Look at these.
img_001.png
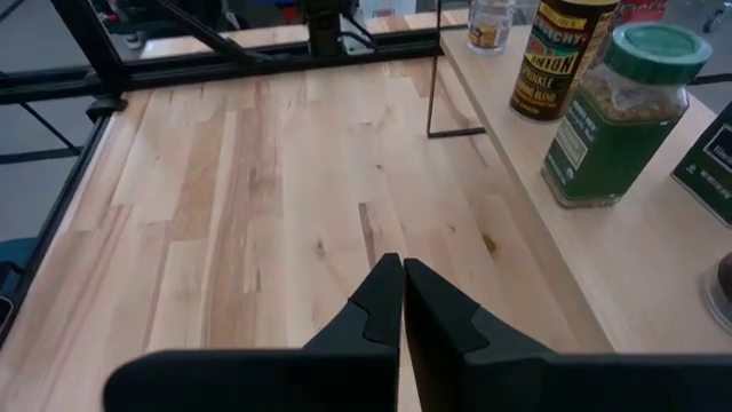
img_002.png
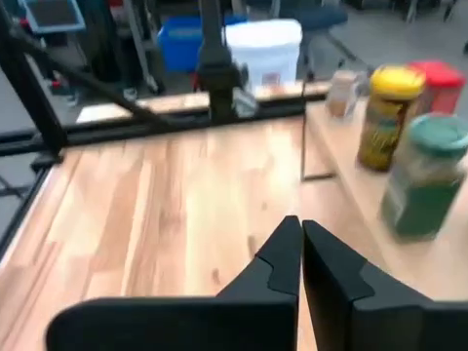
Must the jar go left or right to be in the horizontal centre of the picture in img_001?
left
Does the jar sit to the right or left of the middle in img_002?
right
